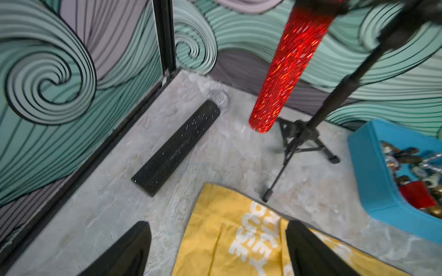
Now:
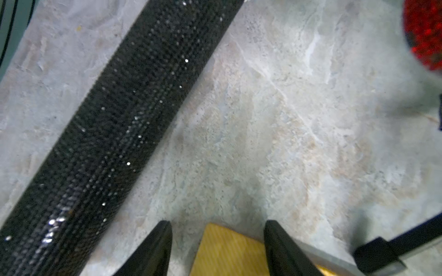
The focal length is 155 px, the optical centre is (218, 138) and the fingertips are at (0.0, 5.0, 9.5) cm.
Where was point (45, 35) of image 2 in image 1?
[149, 117]
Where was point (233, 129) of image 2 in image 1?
[215, 151]
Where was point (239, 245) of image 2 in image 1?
[217, 188]
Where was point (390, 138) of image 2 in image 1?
[272, 159]
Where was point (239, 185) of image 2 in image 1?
[217, 170]
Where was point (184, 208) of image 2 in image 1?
[196, 177]
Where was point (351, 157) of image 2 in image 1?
[258, 164]
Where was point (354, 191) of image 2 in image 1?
[260, 176]
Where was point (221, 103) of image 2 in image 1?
[211, 143]
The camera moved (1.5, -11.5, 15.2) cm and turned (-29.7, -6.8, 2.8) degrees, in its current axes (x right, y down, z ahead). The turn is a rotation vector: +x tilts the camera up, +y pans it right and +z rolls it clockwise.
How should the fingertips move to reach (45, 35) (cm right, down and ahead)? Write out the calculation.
Match in image 1: (149, 117)
Lens distortion: small
Corrected for the turn = (149, 117) rotated by (29.7, 6.8, -2.8) degrees = (154, 27)
Shift in x = 154 - 45 = 109 px
Pixels from centre = 154 - 218 = -64 px
Depth = (focal length * move right - pixels from centre * move ahead) / shift = (155 * 1.5 - (-64) * 15.2) / 109 = (232.5 - (-972.8)) / 109 = 1205.3 / 109 = 11.1 cm
Right of the camera ≈ -12.5 cm
Down from the camera ≈ -7.0 cm
From the fingertips = (right, down, depth) - fingertips = (-12.5, -7.0, 11.1) - (0.0, 5.0, 9.5) = (-12.5, -12.0, 1.6) cm
Between the fingers? no
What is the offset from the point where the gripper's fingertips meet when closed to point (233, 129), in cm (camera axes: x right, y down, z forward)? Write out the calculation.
Match in image 1: (215, 151)
Lens distortion: small, but non-square pixels can throw off triangulation
Estimated depth ≈ 10.4 cm
Right of the camera = (x - centre x) * depth / focal length = (233 - 218) * 10.4 / 155 = 1.0 cm
Down from the camera = (y - centre y) * depth / focal length = (129 - 138) * 10.4 / 155 = -0.6 cm
From the fingertips = (right, down, depth) - fingertips = (1.0, -0.6, 10.4) - (0.0, 5.0, 9.5) = (1.0, -5.6, 0.9) cm
Between the fingers? no
